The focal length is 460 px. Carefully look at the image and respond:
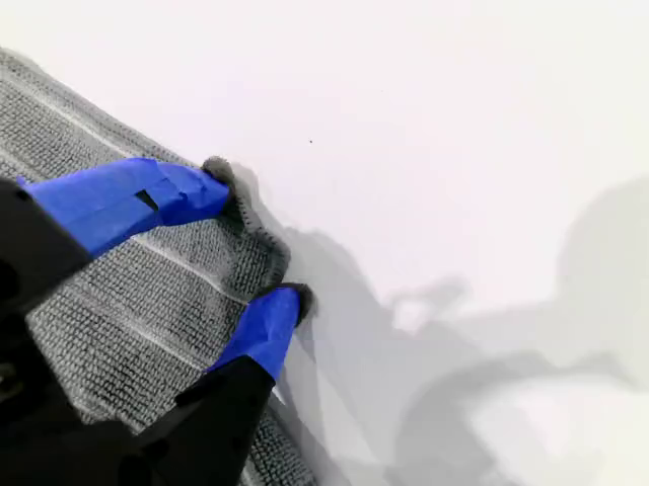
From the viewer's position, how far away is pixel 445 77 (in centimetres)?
11.5

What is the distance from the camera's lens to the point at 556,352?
0.115 meters

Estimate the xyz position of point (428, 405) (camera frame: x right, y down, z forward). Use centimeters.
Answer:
(2.8, 4.6, 12.9)

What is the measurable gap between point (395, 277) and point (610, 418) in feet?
0.203

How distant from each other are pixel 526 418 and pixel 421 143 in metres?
0.077

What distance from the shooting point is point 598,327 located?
110mm

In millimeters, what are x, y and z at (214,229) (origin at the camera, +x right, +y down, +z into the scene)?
(-35, -4, 140)

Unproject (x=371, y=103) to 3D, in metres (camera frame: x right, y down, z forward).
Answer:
(0.012, -0.037, 0.122)

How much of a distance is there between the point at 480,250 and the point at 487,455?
0.057 metres

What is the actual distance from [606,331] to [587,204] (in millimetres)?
31

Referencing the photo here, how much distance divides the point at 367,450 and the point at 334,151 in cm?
8.9

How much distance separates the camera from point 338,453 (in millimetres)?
144

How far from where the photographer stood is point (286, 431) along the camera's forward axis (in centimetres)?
15.0

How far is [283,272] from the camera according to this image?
137 millimetres

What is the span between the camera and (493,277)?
0.118 meters

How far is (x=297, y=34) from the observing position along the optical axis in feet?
0.418

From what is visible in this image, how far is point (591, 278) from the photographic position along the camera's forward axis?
10.9 centimetres

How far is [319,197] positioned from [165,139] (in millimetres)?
58
